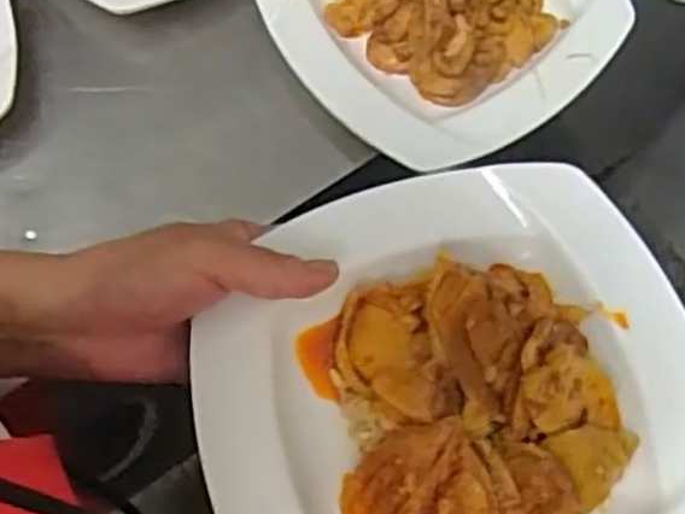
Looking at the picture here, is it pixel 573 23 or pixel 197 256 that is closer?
pixel 197 256

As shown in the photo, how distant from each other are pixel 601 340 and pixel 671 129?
830mm

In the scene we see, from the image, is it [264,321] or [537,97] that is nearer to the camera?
[264,321]

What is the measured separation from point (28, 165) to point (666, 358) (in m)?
0.381

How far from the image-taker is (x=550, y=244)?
39.0 centimetres

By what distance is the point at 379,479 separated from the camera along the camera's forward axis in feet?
1.143

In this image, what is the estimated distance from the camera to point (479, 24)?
1.732 feet

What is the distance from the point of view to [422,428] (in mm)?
332

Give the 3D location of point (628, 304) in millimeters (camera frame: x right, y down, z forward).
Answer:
(121, 20, 375)

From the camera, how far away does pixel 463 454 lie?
33.1 cm

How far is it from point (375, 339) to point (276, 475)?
0.070 meters

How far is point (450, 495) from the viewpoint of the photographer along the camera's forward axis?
338mm

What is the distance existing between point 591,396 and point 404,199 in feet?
0.374

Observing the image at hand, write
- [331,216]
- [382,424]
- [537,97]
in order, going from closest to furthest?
1. [382,424]
2. [331,216]
3. [537,97]

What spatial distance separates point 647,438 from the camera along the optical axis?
1.186ft

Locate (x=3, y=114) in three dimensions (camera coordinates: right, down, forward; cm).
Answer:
(-20.2, -8.5, 53.5)

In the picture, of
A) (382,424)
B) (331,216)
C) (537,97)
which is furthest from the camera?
(537,97)

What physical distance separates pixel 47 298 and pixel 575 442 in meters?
0.216

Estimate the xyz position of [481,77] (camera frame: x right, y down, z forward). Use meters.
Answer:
(0.086, -0.110, 0.550)

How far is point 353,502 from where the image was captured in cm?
35.6

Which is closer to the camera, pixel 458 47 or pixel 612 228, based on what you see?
pixel 612 228

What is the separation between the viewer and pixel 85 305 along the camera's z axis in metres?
0.356

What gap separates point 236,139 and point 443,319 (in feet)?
0.821
